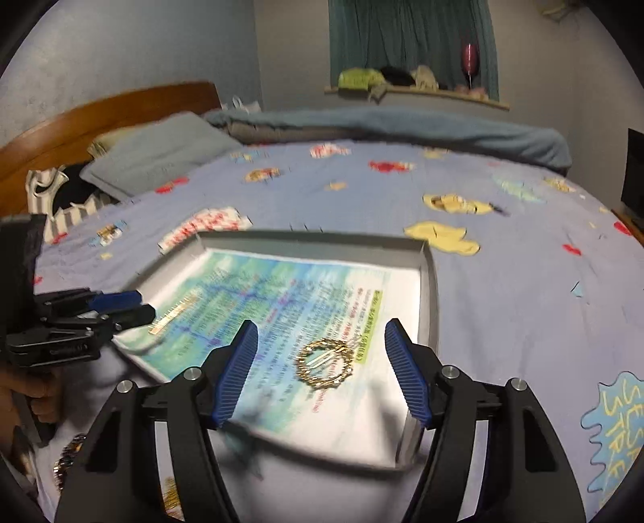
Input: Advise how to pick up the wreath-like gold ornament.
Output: Grip its rim gently, without squeezing hard.
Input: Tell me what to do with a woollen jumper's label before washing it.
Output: Read the care instructions.
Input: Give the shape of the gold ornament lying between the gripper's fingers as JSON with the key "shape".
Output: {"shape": "round"}
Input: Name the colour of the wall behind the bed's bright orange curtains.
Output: The curtains are dark green; the wall is grey.
Input: The pillow at (161, 153) or the slim pearl-and-gold hair clip at (173, 314): which one is nearer the camera?
Output: the slim pearl-and-gold hair clip
Input: Taking the shallow grey tray at (314, 237) as the reference, how far behind it is the spot at (207, 155) in depth (millimeters)?
Output: 636 mm
Input: Depth to the spot at (163, 123), please. Report lengths in millimeters.
Output: 857 mm
